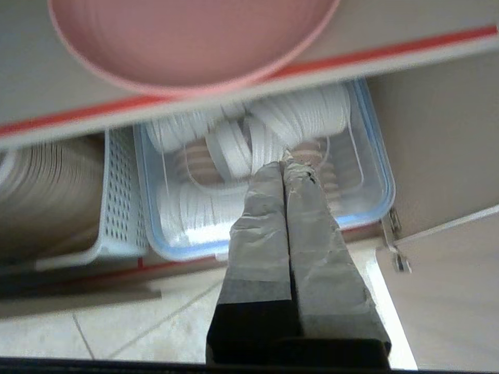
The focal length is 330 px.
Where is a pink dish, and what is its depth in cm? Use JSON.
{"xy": [169, 47], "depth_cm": 23.0}
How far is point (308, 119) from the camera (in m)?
0.45
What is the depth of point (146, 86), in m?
0.20
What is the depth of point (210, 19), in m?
0.24
